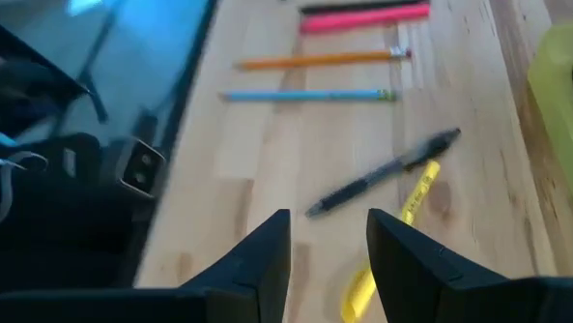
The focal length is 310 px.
Which of left or right would make the claim 'the orange pencil at <383, 55> isn't on the gripper's ___' a lie, judging by the camera view? right
If I tell you to grab whichever is farther left in the image, which do you take, the pink pen at <333, 21> or the dark pen at <436, 145>? the pink pen
If the gripper drifted off the dark pen at <436, 145> and ended up over the pink pen at <333, 21>, which way did it drift, right or left? left
Which of the dark pen at <436, 145> or the orange pencil at <383, 55> survives longer if the picture is cropped downward from its top? the dark pen
Seen through the front of a slide of this image, which side holds the orange pencil at <383, 55>, left or right? right
